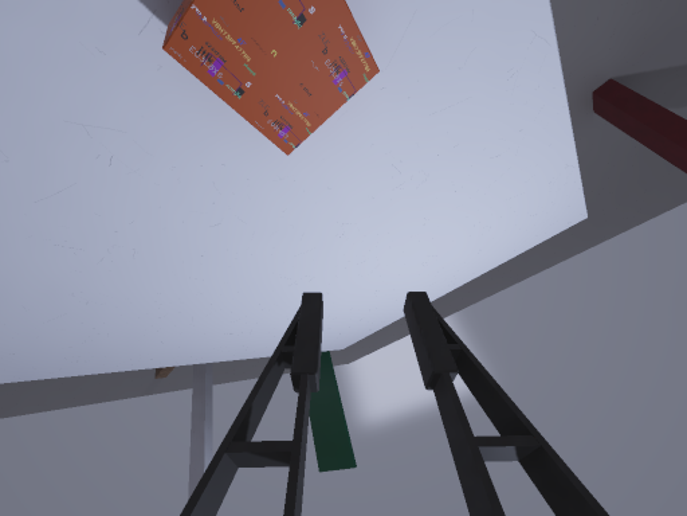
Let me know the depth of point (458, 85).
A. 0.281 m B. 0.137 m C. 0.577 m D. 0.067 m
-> A
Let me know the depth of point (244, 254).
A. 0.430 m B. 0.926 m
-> A
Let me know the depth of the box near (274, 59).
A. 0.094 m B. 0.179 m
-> B
